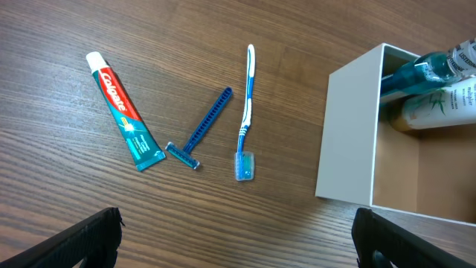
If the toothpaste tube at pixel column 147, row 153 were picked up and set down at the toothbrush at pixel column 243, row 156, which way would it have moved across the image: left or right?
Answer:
Right
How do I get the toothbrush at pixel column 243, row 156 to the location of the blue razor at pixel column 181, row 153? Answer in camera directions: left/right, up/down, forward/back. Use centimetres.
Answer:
7.6 cm left, then 0.5 cm up, then 2.2 cm back
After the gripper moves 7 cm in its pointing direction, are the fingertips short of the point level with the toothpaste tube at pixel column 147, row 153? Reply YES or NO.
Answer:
YES
